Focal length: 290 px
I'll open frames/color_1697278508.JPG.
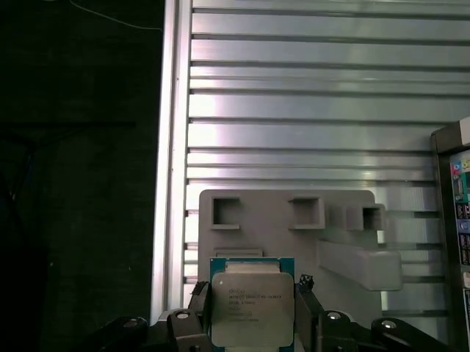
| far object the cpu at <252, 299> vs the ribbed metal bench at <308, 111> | The ribbed metal bench |
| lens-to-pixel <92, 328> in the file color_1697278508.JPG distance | 1113 mm |
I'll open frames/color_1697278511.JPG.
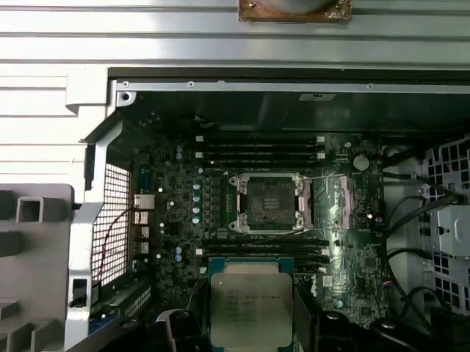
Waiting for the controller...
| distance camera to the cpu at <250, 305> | 153 mm |
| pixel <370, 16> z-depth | 410 mm |
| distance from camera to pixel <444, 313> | 296 mm |
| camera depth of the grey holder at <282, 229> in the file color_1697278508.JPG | 352 mm |
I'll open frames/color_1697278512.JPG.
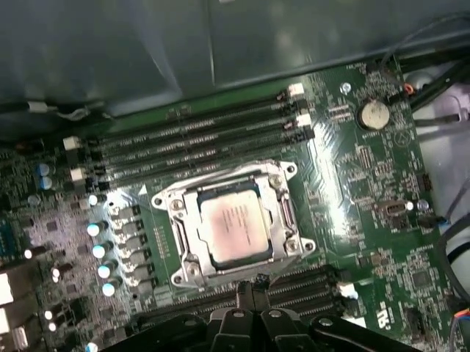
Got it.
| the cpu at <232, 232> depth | 197 mm |
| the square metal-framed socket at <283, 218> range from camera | 201 mm |
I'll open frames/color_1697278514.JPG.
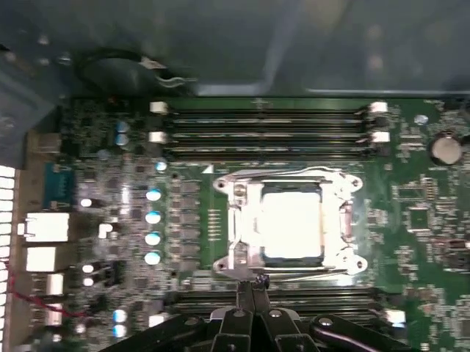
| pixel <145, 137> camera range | 207 mm |
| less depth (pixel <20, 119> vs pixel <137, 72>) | Pixel <20, 119> |
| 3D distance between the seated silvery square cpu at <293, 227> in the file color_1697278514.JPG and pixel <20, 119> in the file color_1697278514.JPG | 166 mm |
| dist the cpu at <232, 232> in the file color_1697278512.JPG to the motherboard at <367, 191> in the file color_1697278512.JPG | 102 mm |
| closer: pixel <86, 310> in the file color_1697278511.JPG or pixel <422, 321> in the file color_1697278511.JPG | Pixel <86, 310> in the file color_1697278511.JPG |
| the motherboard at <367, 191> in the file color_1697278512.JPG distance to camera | 209 mm |
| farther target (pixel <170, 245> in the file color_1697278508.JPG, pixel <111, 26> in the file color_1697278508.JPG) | Pixel <111, 26> in the file color_1697278508.JPG |
